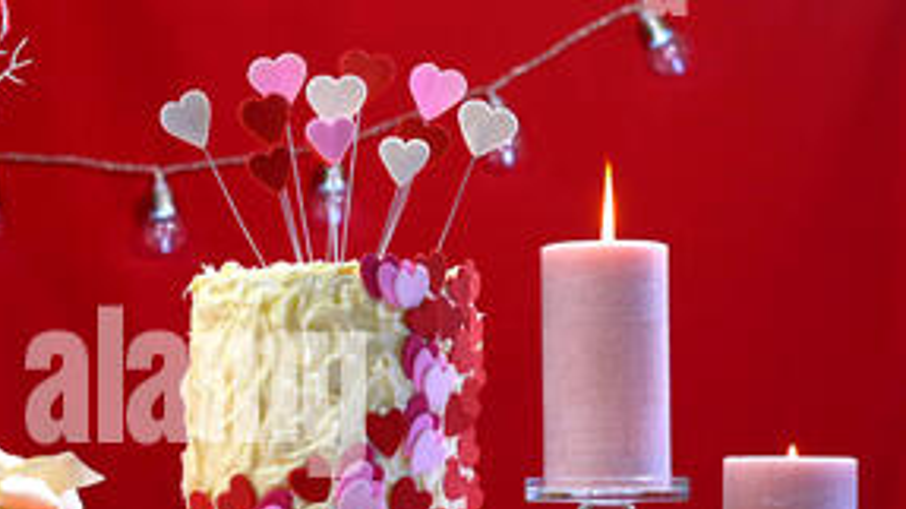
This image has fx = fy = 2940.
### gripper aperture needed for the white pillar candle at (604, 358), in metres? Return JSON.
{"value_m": 0.074}

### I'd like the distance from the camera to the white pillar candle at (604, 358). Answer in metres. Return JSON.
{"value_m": 1.755}

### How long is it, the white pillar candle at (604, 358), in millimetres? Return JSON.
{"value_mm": 189}

